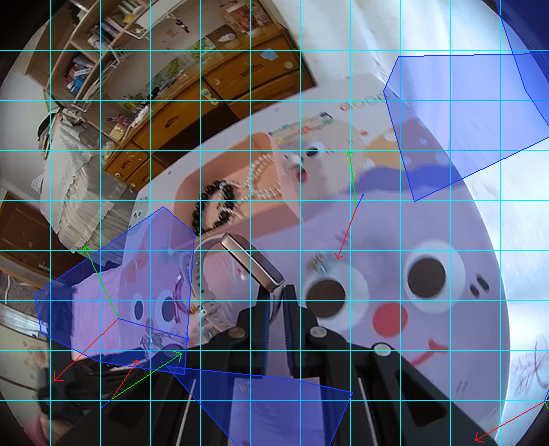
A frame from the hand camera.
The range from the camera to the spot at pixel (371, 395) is 52 mm.
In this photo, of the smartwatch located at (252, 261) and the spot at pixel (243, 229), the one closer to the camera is the smartwatch located at (252, 261).
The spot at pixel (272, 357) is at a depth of 194 mm.
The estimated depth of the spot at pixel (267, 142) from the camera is 261 mm.
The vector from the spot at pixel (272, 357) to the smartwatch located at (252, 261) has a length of 141 mm.
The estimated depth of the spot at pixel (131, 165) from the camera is 918 mm.
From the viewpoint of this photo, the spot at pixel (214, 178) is 319 mm away.
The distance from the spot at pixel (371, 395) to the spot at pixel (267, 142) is 280 mm.
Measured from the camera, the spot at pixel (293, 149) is 282 mm away.
